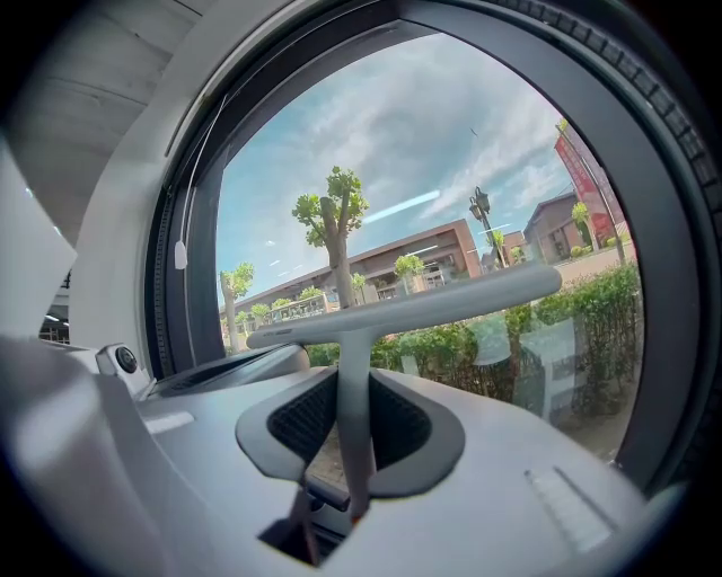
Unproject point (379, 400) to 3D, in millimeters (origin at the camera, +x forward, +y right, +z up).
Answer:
(82, 13, -63)

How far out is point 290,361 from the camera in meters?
0.104

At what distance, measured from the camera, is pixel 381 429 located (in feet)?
0.253

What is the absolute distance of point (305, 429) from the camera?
0.064m

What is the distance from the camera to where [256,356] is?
3.93 inches

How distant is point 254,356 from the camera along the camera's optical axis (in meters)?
0.100

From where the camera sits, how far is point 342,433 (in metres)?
0.085

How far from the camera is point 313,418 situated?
7.1 cm

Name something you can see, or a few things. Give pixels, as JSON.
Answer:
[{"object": "squeegee", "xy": [395, 307]}]

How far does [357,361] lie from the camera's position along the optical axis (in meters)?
0.100

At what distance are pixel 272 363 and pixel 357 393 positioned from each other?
55 mm

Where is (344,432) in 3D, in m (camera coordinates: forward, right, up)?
(0.085, -0.007, -0.091)
